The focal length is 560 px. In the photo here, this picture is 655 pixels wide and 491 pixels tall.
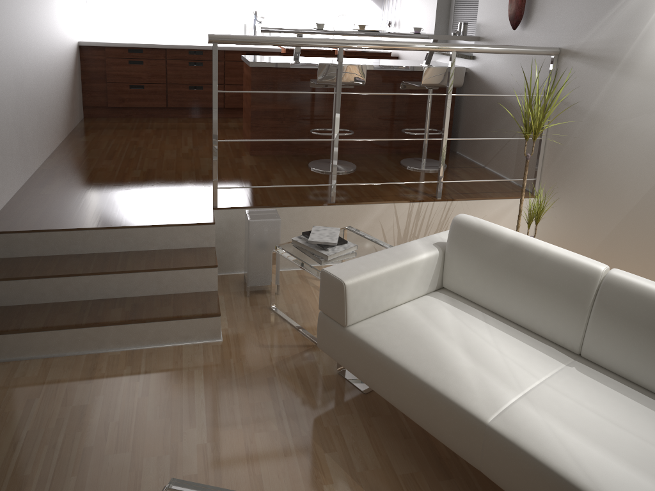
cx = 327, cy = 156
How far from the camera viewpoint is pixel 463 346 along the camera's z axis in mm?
2203

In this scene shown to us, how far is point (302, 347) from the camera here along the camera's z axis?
284 cm

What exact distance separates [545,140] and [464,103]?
124 centimetres

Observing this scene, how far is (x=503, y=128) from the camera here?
14.6ft

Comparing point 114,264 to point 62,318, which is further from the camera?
point 114,264

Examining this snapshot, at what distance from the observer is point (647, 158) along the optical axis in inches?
121

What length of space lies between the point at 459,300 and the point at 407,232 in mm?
1264

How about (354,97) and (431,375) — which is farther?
(354,97)

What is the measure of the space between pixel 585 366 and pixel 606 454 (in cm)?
47

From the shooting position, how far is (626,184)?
3.22 m

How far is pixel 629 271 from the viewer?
321 centimetres

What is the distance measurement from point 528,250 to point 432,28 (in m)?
3.73

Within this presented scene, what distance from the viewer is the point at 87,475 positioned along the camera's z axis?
2.00 m

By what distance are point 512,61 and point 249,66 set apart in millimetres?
2130

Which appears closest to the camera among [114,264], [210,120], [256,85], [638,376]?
[638,376]

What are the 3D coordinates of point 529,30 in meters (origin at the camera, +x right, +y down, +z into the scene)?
(1.48, -0.92, 4.10)

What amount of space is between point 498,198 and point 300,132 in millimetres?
1743

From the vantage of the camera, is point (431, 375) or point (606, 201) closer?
point (431, 375)

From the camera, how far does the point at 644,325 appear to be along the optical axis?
2.01 meters

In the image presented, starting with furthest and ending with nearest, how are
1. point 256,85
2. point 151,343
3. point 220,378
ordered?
point 256,85 → point 151,343 → point 220,378

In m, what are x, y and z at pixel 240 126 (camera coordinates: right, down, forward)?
(-0.92, -0.31, 5.93)

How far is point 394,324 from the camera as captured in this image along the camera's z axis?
2.35m

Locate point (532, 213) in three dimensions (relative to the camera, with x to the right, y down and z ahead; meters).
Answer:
(1.20, 0.34, 3.27)
